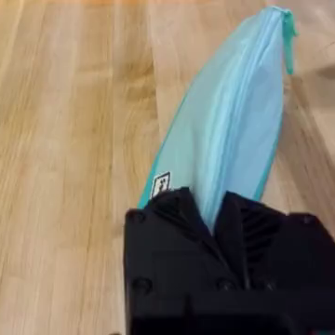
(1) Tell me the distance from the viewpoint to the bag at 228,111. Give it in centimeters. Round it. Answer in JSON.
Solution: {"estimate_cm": 20}
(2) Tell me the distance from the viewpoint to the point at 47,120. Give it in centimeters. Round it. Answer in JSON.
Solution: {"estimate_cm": 35}
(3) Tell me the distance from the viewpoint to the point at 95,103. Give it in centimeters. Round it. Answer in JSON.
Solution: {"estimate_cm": 35}
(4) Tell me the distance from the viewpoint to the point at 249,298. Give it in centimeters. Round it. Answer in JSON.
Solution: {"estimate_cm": 10}
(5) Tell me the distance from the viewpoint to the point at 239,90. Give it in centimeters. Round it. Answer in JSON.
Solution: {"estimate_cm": 21}
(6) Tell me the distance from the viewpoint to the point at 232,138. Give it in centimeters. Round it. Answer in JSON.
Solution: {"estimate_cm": 20}
